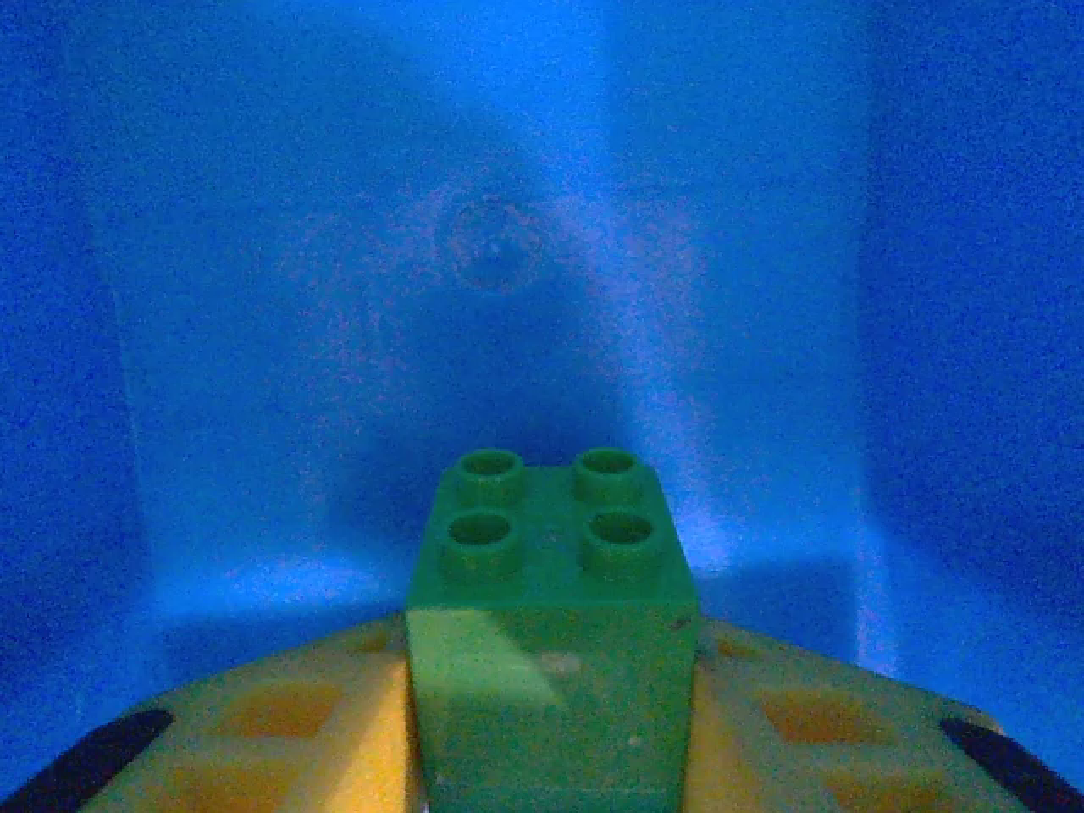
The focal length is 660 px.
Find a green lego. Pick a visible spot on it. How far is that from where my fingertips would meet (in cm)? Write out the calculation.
Where the fingertips would meet: pixel (550, 647), depth: about 9.3 cm
Green lego: pixel (551, 605), depth: about 7.0 cm
Forward = object depth - fingertip depth = 7.0 - 9.3 = -2.3 cm
Right of the fingertips: about 0.0 cm
Down from the fingertips: about -1.3 cm
Distance = sqrt(forward^2 + right^2 + down^2) = sqrt((-2.3)^2 + 0.0^2 + (-1.3)^2) = 2.6 cm
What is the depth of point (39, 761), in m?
0.09
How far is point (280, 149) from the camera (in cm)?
10.5
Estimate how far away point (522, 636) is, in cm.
7.2
